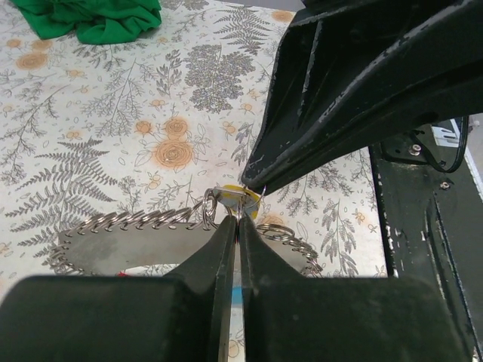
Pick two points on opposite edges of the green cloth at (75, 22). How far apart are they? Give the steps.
True size ≈ 20.1 cm
Endpoints: (28, 22), (160, 22)
Size in the image = 160 − 28 = 132 px
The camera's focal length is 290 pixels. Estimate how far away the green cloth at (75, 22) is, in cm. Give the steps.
Distance = focal length × true size / size in the image = 290 × 20.1 / 132 = 44.2 cm
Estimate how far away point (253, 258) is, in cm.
9.1
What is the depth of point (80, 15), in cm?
44.0
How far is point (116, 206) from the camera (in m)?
0.294
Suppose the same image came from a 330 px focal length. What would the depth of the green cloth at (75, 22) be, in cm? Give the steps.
Distance = focal length × true size / size in the image = 330 × 20.1 / 132 = 50.3 cm
